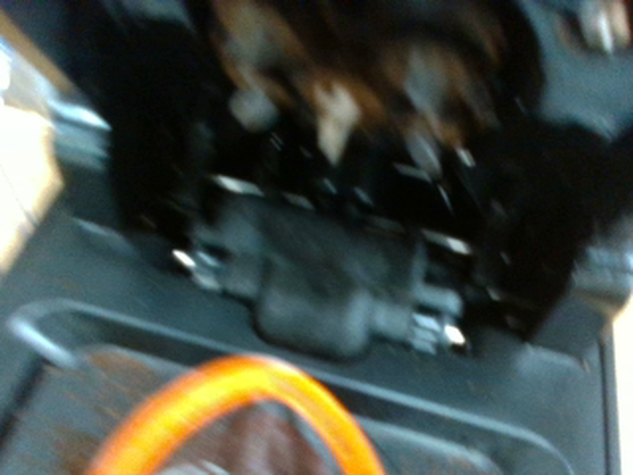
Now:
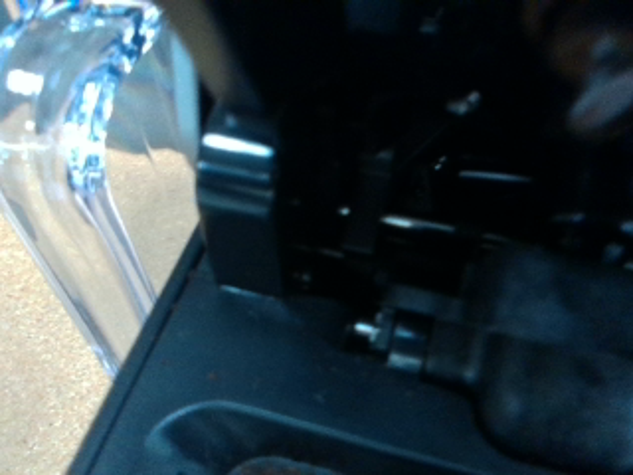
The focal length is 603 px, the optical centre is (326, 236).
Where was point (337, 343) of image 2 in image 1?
[160, 265]
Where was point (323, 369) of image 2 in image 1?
[146, 282]
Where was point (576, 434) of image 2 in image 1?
[310, 328]
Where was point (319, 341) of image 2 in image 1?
[146, 263]
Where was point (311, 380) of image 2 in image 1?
[136, 290]
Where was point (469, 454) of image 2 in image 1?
[240, 341]
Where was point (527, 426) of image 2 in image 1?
[280, 323]
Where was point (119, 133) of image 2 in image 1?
[10, 95]
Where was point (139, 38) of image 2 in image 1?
hidden
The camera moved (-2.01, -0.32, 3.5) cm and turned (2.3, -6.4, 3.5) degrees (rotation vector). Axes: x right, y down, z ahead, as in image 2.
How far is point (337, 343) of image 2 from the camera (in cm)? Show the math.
Match in image 1: (160, 265)
Lens distortion: small
With the camera's turn undone = (160, 265) rotated by (-2.3, 6.4, -3.5) degrees = (233, 296)
Shift in x = 233 - 337 = -104 px
Pixels from centre = 233 - 326 = -93 px
Depth = (focal length * move right - pixels from centre * move ahead) / shift = (603 * (-2.01) - (-93) * 3.5) / (-104) = (-1212.03 - (-325.5)) / (-104) = -886.53 / (-104) = 8.5 cm
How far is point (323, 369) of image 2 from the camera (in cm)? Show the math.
Match in image 1: (146, 282)
Lens distortion: small
With the camera's turn undone = (146, 282) rotated by (-2.3, 6.4, -3.5) degrees = (220, 314)
Shift in x = 220 - 323 = -103 px
Pixels from centre = 220 - 326 = -106 px
Depth = (focal length * move right - pixels from centre * move ahead) / shift = (603 * (-2.01) - (-106) * 3.5) / (-103) = (-1212.03 - (-371)) / (-103) = -841.03 / (-103) = 8.2 cm
